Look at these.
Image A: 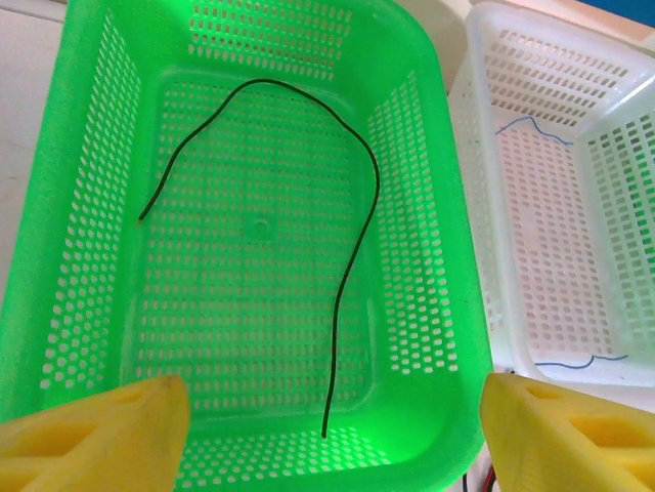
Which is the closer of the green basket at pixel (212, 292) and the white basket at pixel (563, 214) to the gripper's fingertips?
green basket
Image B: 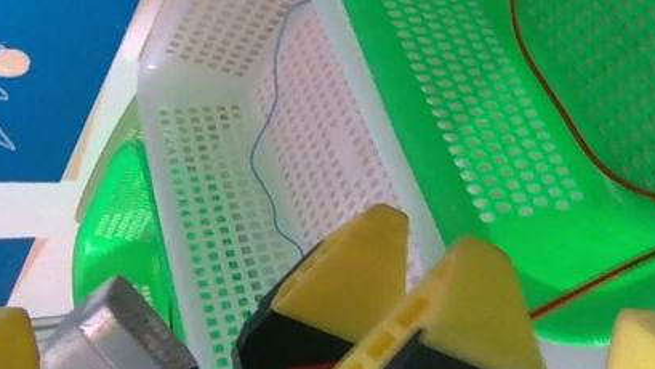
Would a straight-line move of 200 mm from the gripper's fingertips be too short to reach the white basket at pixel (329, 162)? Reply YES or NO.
YES
